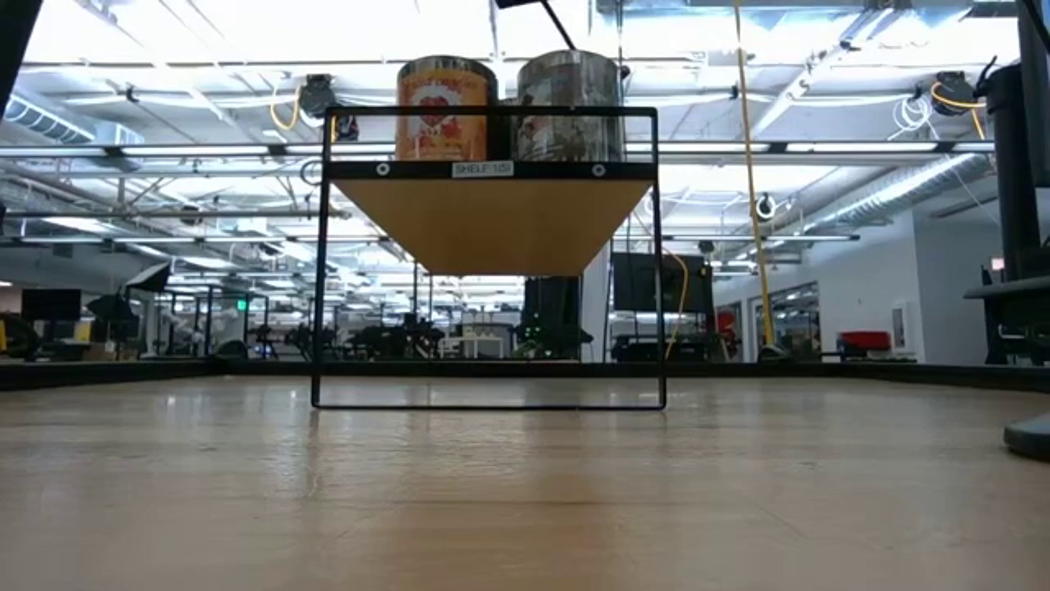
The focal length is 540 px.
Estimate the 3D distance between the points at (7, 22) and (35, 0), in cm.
3.5
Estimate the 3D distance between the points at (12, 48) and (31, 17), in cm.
3.3
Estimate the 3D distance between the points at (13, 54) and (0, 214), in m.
0.12
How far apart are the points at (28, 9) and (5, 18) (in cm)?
2.5
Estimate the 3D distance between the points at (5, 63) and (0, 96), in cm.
2.5
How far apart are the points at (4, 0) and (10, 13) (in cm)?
1.0
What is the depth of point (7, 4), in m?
0.40
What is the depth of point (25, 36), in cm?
42.1
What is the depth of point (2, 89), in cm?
41.1
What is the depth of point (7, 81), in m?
0.41
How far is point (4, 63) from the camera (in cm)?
40.7
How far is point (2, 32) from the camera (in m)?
0.40
